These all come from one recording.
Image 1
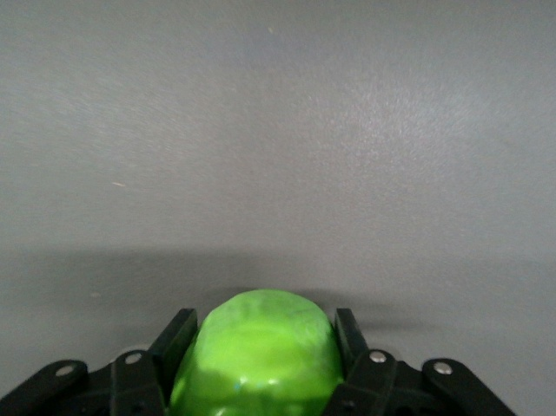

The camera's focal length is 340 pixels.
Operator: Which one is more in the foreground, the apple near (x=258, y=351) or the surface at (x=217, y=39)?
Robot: The apple near (x=258, y=351).
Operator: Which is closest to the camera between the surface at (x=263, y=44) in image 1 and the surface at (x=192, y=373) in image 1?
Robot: The surface at (x=192, y=373) in image 1.
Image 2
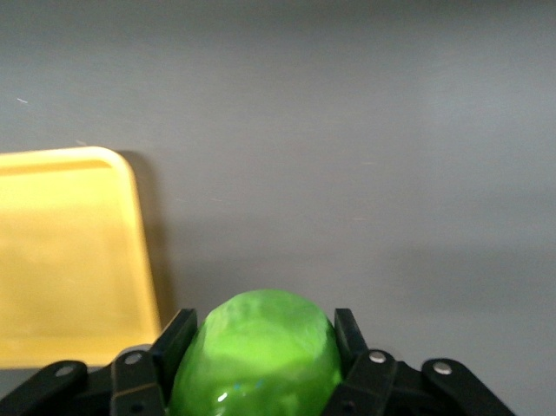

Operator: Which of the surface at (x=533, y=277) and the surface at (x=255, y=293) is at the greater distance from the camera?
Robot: The surface at (x=533, y=277).
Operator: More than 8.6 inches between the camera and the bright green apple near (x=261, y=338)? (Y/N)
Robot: N.
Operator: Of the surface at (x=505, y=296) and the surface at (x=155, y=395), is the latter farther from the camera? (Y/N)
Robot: N.
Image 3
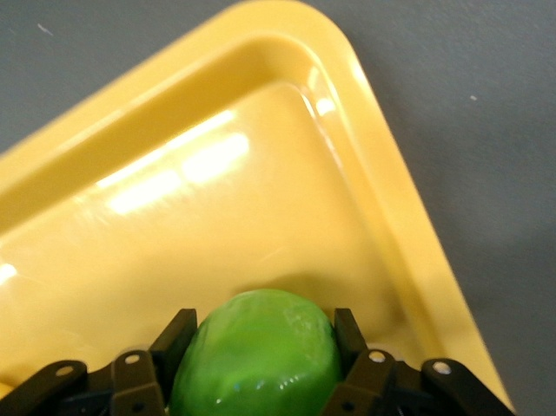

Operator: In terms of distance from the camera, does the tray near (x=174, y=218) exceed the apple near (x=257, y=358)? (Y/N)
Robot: Y.
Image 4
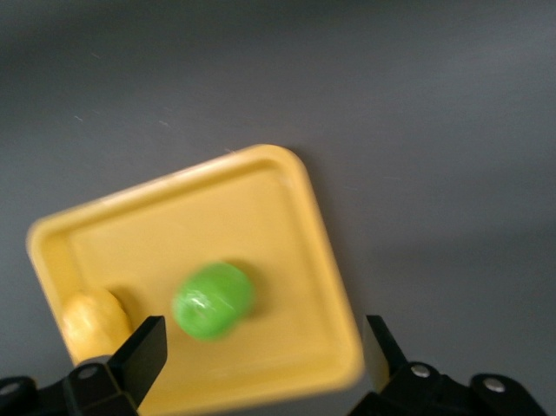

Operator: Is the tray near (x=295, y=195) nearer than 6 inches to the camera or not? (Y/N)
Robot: N.
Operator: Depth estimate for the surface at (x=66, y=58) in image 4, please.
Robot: 14.4 inches.
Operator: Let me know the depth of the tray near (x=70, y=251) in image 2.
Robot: 16.0 inches.
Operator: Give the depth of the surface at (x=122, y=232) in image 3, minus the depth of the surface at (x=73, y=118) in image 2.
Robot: -7.8 inches.
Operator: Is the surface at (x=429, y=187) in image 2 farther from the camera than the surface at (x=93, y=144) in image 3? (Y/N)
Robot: Y.
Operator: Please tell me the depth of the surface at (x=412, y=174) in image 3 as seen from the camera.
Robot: 5.9 inches.
